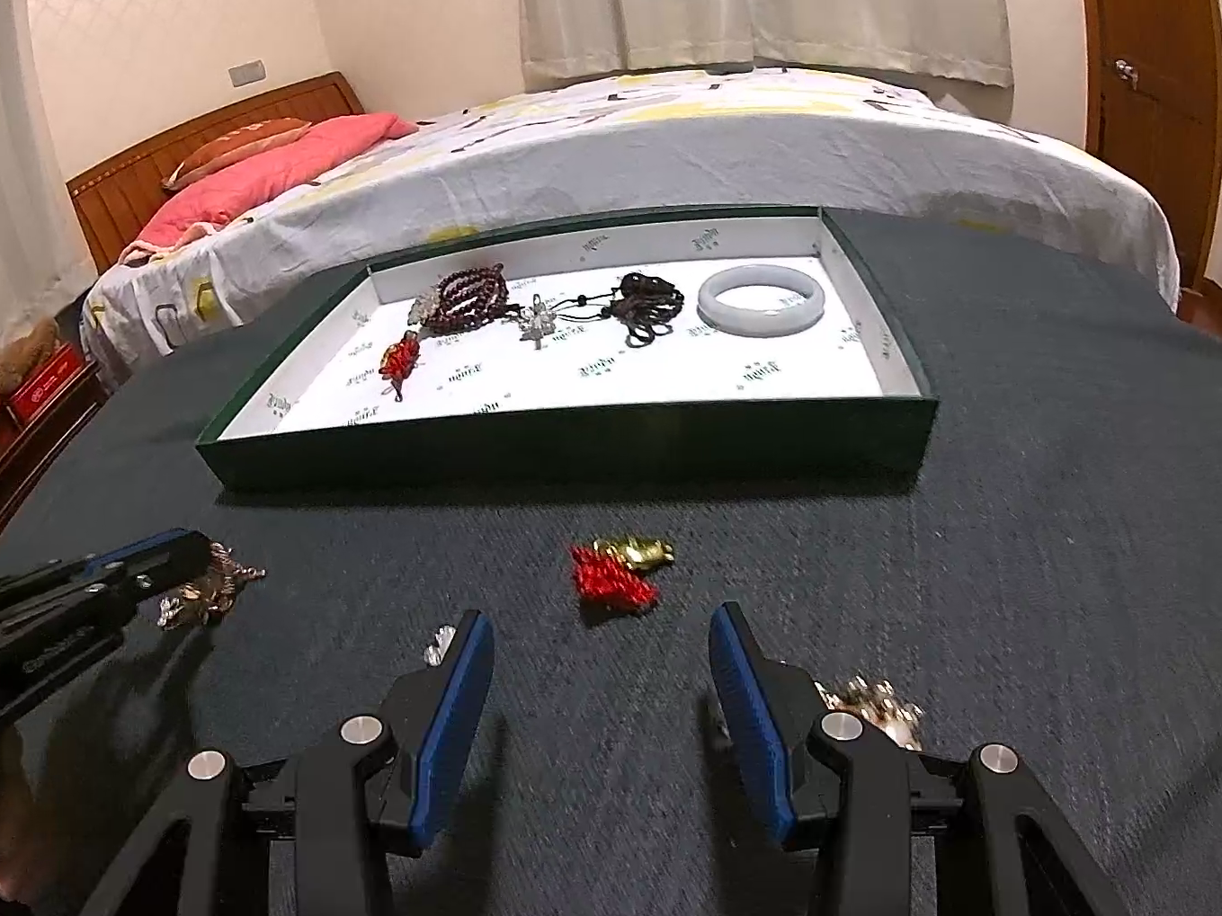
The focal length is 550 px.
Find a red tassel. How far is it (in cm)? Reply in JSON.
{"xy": [606, 582], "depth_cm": 16.1}
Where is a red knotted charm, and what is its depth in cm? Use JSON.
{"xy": [402, 355], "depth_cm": 29.0}
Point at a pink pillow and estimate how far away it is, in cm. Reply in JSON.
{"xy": [222, 197], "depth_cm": 92.5}
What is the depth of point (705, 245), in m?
0.328
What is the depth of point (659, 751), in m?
0.130
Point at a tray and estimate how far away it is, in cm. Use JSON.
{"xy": [826, 400], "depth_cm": 16.0}
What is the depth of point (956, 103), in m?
1.223
